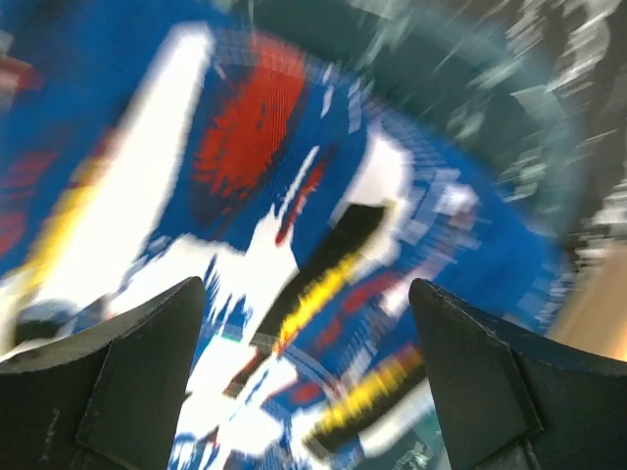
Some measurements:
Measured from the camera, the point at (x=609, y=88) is 274 mm away.
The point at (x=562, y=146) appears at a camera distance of 258 mm.
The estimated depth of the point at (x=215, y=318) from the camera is 216 mm.
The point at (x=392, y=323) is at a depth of 216 mm.
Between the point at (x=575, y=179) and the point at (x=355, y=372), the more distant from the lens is the point at (x=575, y=179).
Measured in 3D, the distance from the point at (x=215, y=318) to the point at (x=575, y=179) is 279 mm.
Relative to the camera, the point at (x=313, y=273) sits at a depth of 214 mm.
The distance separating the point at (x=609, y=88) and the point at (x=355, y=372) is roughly 272 mm.
